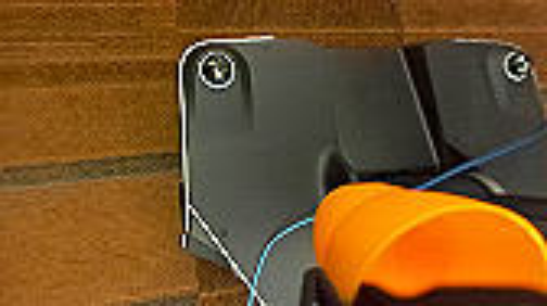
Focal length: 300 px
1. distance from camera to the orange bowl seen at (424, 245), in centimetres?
Around 17.0 centimetres
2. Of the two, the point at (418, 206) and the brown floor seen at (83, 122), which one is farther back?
The brown floor seen at (83, 122)
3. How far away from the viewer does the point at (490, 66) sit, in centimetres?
Around 54.2 centimetres
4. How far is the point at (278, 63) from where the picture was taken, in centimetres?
Around 46.7 centimetres
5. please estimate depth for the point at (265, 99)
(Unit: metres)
Around 0.451 metres
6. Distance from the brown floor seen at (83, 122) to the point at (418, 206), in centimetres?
Around 72.4 centimetres
